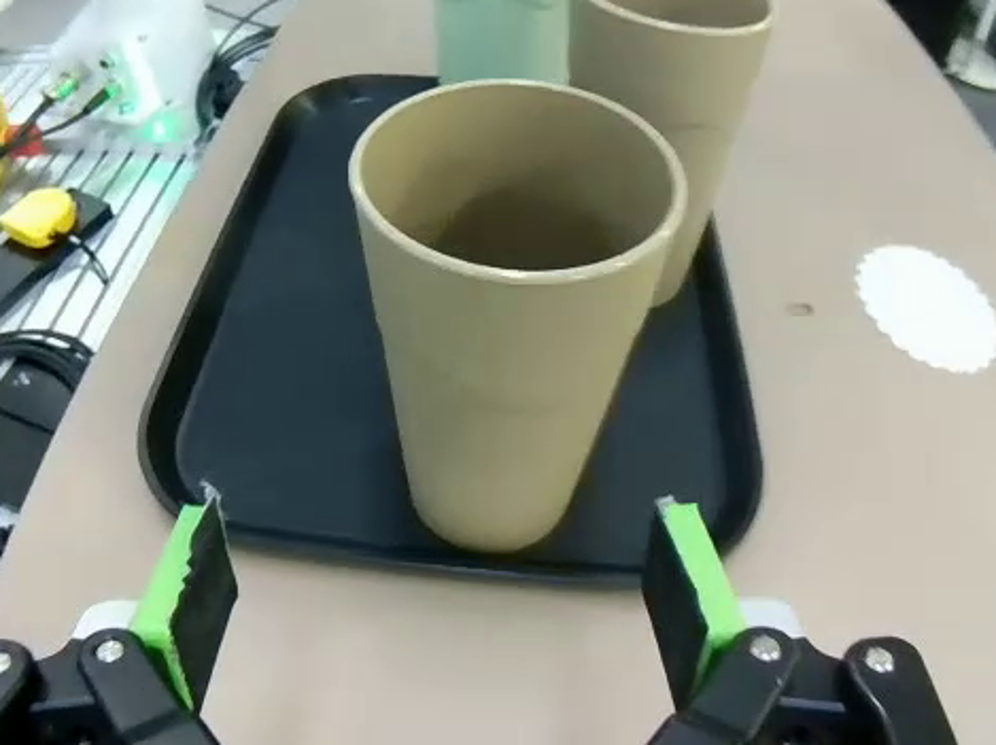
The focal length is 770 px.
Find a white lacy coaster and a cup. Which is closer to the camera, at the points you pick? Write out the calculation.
White lacy coaster: at (933, 313), depth ≈ 36.8 cm
Cup: at (523, 206), depth ≈ 24.9 cm
Compare the depths: 24.9 < 36.8
Closer to the camera: cup
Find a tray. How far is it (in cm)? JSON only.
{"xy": [268, 410], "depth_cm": 33.4}
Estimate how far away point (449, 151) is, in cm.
23.1
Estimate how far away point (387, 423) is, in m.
0.328
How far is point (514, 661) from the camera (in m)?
0.258
